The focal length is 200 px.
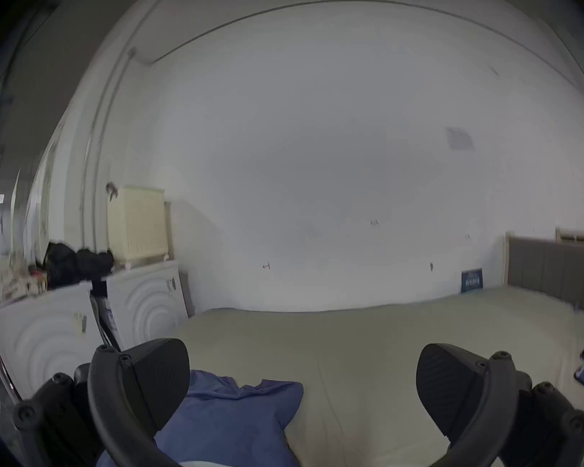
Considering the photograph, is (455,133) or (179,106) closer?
(455,133)

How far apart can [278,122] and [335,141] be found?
0.371 m

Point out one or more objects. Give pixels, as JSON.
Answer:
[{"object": "blue short-sleeved shirt", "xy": [232, 425]}]

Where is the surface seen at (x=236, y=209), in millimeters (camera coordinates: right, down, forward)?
(-340, -151, 1217)

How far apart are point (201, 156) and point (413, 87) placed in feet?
4.895

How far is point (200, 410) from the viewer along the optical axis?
0.384 metres

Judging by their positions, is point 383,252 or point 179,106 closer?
point 383,252

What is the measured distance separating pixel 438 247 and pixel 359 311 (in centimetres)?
60.9

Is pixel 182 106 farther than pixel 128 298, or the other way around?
pixel 182 106

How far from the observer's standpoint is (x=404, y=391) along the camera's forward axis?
1.177 feet

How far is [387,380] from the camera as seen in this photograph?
42.1 cm

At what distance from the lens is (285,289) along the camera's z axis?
3.851 feet

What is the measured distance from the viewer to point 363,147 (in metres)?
1.057

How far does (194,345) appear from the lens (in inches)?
31.84

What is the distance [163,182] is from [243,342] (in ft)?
4.181

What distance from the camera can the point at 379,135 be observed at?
3.395 feet

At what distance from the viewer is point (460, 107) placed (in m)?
0.898

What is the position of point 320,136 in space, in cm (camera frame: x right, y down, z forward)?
(15.7, -57.1, 110.0)
